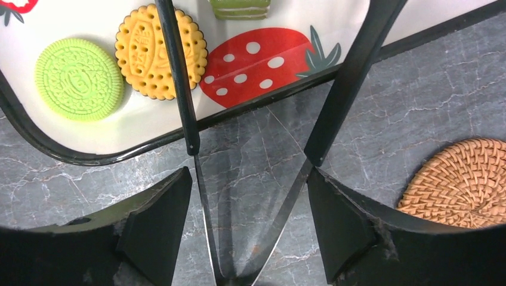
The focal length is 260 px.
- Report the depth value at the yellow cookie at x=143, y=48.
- 13.7 cm
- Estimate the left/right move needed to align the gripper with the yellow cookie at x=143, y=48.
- 5.6 cm to the left
